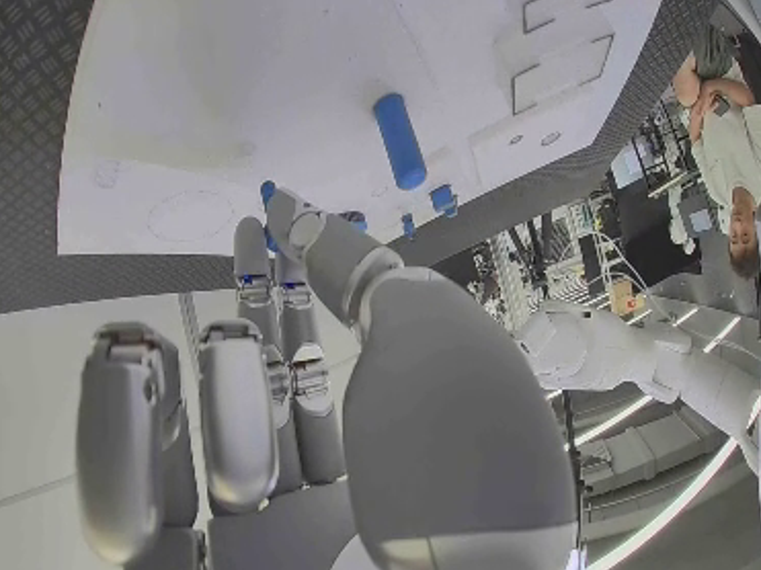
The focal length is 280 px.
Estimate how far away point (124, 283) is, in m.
0.235
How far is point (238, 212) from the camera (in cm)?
19.8
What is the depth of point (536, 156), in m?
0.243
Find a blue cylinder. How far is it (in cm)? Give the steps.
Pixel: (409, 167)
Edge pixels: (385, 95), (414, 187)
Size in pixels = √((414 - 385)² + (187 - 95)²) = 96 px
Actual size ≈ 4.4 cm
Depth = focal length · actual size / size in pixels = 280 · 4.4 / 96 = 12.8 cm
